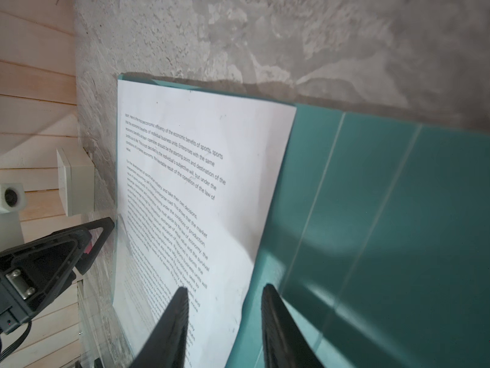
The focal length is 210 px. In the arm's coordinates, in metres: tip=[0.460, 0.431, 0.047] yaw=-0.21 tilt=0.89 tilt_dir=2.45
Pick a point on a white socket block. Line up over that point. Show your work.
White socket block: pixel (75, 182)
Where the gripper would land: (250, 277)
Error right in the image ≈ -0.330 m
Error up in the image ≈ 0.026 m
Image right, in the arm's axes = (cos(yaw), sin(yaw)) = (cos(-0.21), sin(-0.21)) = (0.978, -0.208)
Image up, in the arm's axes = (-sin(yaw), cos(yaw)) = (0.208, 0.978)
Move = error right × image right + error up × image up = -0.330 × (0.978, -0.208) + 0.026 × (0.208, 0.978) = (-0.317, 0.094) m
Goal = tip + move = (0.460, 0.431) + (-0.317, 0.094) = (0.143, 0.525) m
Length of the move = √((-0.317)² + 0.094²) = 0.331 m
Lined up before moving (within 0.02 m)? 0.331 ≥ 0.02, so no
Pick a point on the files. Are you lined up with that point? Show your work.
Files: pixel (194, 159)
Where the gripper would land: (250, 277)
Error right in the image ≈ -0.045 m
Error up in the image ≈ 0.059 m
Image right, in the arm's axes = (cos(yaw), sin(yaw)) = (cos(-0.21), sin(-0.21)) = (0.978, -0.208)
Image up, in the arm's axes = (-sin(yaw), cos(yaw)) = (0.208, 0.978)
Move = error right × image right + error up × image up = -0.045 × (0.978, -0.208) + 0.059 × (0.208, 0.978) = (-0.032, 0.067) m
Goal = tip + move = (0.460, 0.431) + (-0.032, 0.067) = (0.428, 0.498) m
Length of the move = √((-0.032)² + 0.067²) = 0.074 m
Lined up (within 0.02 m)? 0.074 ≥ 0.02, so no
